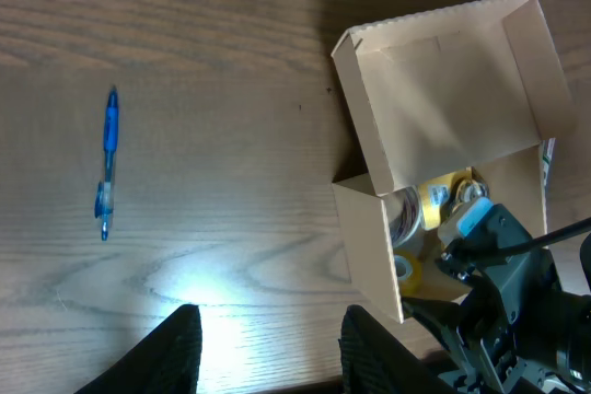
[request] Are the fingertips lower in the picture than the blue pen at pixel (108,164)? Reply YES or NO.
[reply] YES.
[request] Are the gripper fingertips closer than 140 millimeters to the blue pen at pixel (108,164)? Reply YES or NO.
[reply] NO.
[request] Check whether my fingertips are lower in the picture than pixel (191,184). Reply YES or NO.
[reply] YES.
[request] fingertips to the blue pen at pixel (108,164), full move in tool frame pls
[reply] Left by 153 millimeters / down by 49 millimeters / forward by 249 millimeters.
